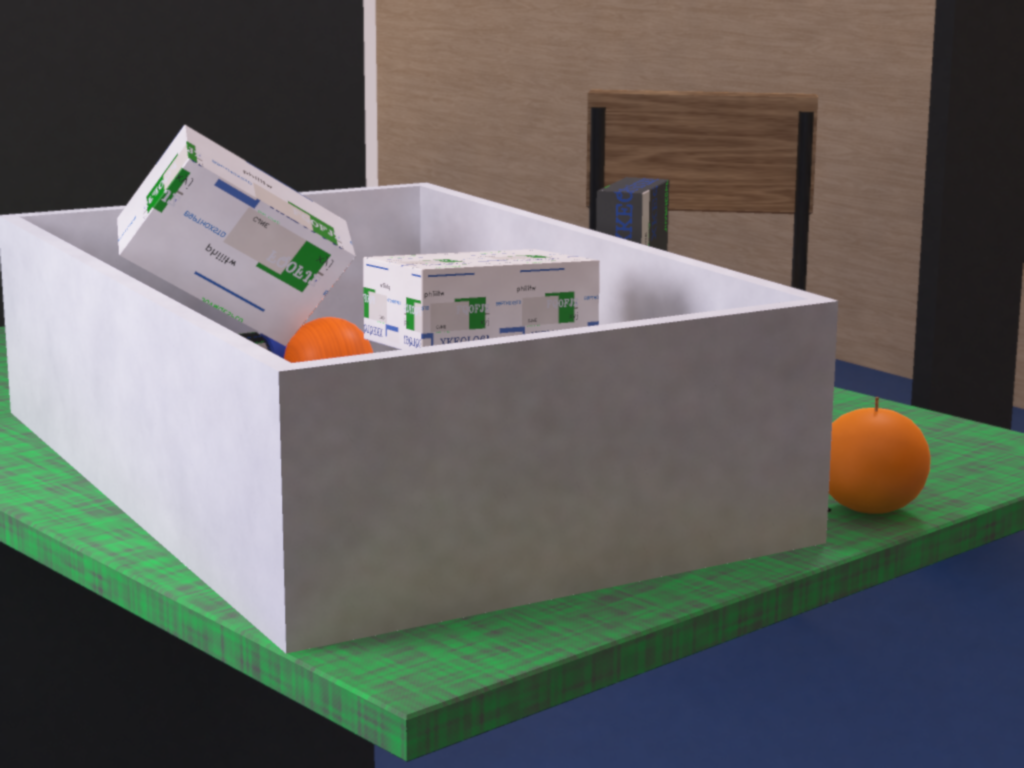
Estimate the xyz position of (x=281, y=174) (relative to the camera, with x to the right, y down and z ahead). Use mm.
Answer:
(-260, -237, 2101)

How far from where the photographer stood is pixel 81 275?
1.36 m

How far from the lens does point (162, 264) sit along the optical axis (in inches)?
59.49

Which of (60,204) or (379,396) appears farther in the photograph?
(60,204)

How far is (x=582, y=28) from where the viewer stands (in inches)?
222.48

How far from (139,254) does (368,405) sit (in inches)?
19.37

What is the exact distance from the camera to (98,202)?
1.95 metres

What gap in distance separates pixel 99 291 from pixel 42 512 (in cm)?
16.4

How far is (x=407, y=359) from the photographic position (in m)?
1.08

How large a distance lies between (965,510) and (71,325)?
2.214ft

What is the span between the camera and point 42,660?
201.5cm

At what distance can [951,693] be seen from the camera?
288.9 cm

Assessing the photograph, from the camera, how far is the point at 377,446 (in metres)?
1.09

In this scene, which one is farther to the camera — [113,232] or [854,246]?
[854,246]

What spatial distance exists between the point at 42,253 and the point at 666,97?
2116mm

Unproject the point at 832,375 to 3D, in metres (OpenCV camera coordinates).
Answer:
(0.215, -0.006, 1.247)

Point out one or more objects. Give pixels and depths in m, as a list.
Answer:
- box [476, 296]: 1.279 m

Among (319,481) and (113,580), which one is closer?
(319,481)
